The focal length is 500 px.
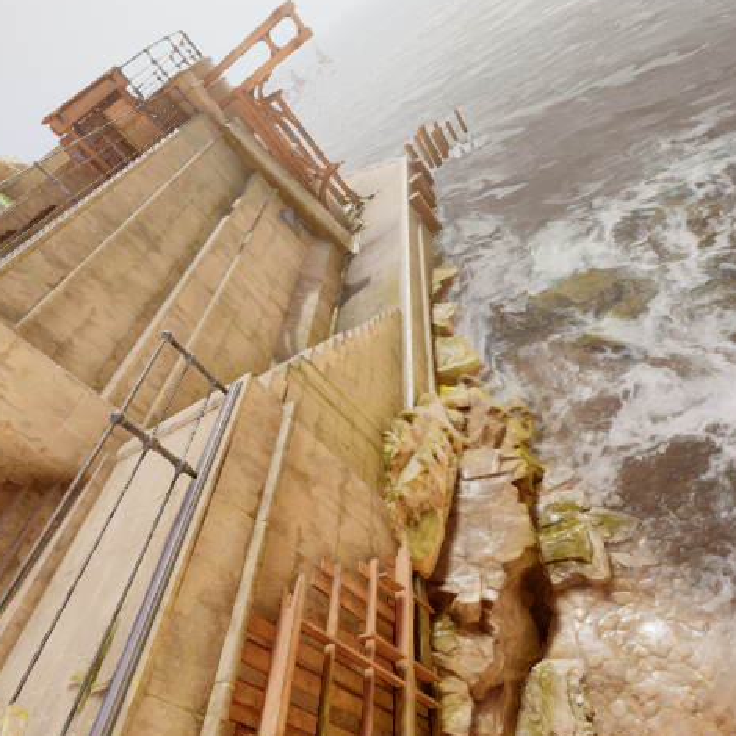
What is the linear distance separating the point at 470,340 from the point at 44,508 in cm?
886

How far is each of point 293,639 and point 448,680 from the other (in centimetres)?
265

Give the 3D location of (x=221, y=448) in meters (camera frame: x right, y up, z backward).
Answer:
(-1.42, -0.76, -4.99)

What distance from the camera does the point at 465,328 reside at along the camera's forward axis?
1256 cm

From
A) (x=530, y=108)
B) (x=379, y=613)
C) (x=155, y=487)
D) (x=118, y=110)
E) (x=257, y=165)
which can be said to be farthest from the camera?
(x=530, y=108)

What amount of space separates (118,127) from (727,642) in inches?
612

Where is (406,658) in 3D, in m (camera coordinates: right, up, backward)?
(0.43, -3.18, -5.80)

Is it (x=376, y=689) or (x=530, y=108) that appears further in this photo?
(x=530, y=108)

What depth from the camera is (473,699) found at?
6.05 metres

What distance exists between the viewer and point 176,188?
11.2 metres

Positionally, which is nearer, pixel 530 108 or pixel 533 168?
pixel 533 168

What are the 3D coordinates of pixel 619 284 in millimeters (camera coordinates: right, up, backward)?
(5573, 1887, -10864)

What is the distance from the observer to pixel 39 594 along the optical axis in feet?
17.2

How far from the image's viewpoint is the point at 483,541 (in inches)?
283

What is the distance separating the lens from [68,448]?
6135 mm

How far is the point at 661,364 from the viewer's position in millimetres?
8733

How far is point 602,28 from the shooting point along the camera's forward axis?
2351 centimetres

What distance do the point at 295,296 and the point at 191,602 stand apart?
32.2 feet

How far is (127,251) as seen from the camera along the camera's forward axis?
360 inches

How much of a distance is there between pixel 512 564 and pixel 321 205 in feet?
42.0

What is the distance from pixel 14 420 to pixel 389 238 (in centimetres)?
1156

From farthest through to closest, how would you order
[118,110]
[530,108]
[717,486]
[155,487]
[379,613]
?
1. [530,108]
2. [118,110]
3. [717,486]
4. [379,613]
5. [155,487]

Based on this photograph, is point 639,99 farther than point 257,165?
Yes
